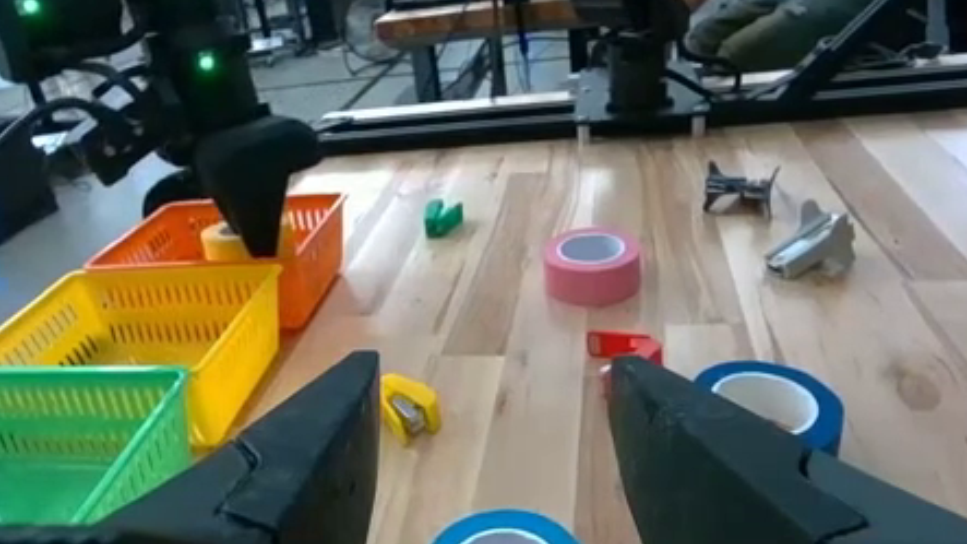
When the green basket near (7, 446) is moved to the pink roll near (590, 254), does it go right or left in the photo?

Right.

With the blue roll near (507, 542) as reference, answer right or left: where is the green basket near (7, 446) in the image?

Left.

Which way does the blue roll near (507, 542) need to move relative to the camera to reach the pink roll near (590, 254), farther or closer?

Farther.

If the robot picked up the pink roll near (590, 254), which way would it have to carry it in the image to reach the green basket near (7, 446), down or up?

Down.

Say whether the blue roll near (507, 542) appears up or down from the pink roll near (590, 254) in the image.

Down.

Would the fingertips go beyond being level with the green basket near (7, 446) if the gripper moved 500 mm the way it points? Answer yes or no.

Yes.

